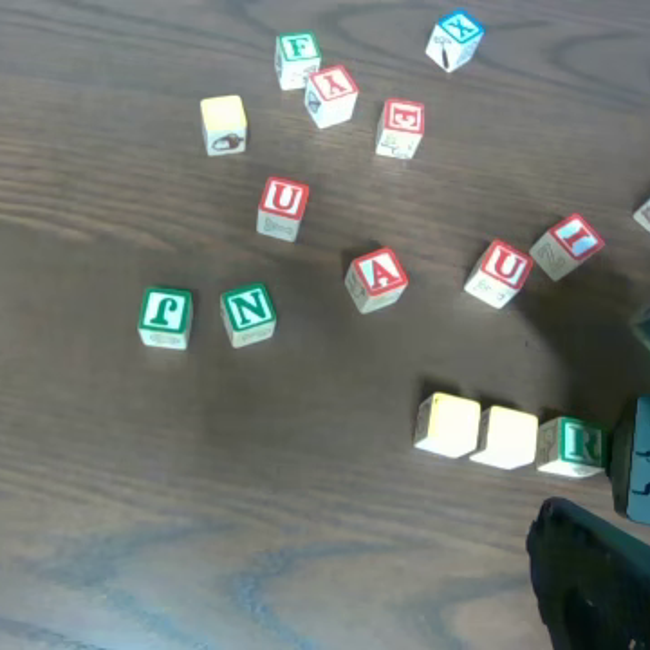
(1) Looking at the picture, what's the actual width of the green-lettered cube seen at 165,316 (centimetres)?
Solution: 3.1 cm.
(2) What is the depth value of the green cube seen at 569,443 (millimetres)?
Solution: 355 mm.
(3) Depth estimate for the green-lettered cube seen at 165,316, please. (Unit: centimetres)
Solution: 37.3 cm.
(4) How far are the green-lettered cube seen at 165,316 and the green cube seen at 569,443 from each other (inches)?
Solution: 10.3 in.
